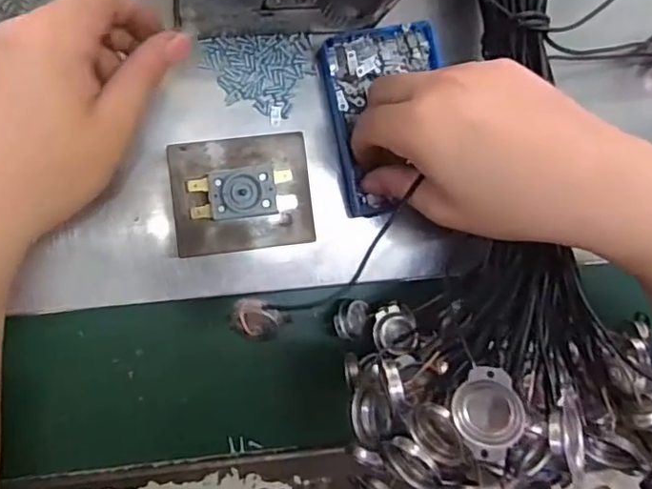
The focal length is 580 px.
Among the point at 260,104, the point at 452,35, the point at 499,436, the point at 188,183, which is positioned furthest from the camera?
the point at 452,35

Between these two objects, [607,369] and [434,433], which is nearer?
[434,433]

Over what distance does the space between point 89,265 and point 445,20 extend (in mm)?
287

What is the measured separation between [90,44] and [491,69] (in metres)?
0.194

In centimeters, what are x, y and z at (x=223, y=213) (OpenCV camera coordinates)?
(-5.7, -1.7, 31.1)

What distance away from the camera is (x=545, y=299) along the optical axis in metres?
0.330

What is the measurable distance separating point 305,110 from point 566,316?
185 mm

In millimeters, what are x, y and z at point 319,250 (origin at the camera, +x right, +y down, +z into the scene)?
(-6, 3, 380)

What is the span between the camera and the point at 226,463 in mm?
372

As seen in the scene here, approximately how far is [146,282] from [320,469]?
165 mm

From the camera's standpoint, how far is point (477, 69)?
0.293m

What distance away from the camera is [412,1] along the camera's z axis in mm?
406

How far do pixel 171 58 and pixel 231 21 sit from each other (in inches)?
2.42

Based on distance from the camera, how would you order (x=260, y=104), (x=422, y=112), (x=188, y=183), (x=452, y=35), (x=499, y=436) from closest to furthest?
(x=499, y=436) → (x=422, y=112) → (x=188, y=183) → (x=260, y=104) → (x=452, y=35)

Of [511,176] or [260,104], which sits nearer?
[511,176]

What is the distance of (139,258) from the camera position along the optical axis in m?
0.336

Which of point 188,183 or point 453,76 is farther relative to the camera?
point 188,183

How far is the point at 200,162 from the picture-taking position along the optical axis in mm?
318

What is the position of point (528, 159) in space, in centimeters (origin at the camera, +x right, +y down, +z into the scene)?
(8.7, -3.9, 26.7)

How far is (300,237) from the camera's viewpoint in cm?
33.3

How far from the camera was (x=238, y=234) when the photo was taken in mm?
325

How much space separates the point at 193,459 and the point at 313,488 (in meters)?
0.078

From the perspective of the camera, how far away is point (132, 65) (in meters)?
0.256
